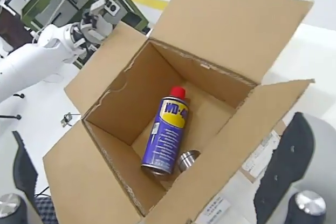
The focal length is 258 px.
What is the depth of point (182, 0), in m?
0.513
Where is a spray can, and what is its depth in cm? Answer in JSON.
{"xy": [165, 136], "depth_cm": 52.8}
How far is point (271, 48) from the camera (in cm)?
32.4
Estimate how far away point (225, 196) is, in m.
0.410
